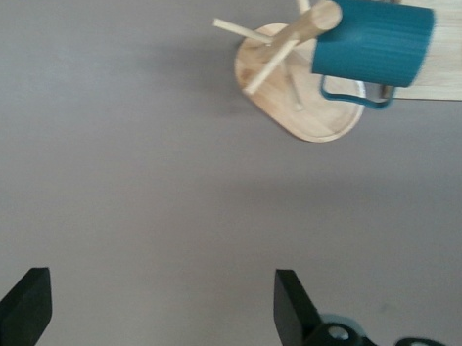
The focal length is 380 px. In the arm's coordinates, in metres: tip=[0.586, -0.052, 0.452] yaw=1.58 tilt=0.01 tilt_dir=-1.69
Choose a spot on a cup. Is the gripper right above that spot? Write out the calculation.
Cup: pixel (372, 42)
Spot straight below the gripper: (182, 162)
Offset right in the picture ≈ 0.183 m
Offset up in the picture ≈ 0.140 m
Picture right, in the arm's axes = (cos(yaw), sin(yaw)) = (cos(1.58), sin(1.58)) = (-0.009, 1.000)
Picture up, in the arm's axes = (-sin(yaw), cos(yaw)) = (-1.000, -0.009)
Move = offset right × picture right + offset up × picture up = 0.183 × (-0.009, 1.000) + 0.140 × (-1.000, -0.009) = (-0.142, 0.182) m
New position = tip + move = (0.586, -0.052) + (-0.142, 0.182) = (0.444, 0.130) m
Length of the move = √((-0.142)² + 0.182²) = 0.231 m
Lined up (within 0.02 m)? 0.231 ≥ 0.02, so no
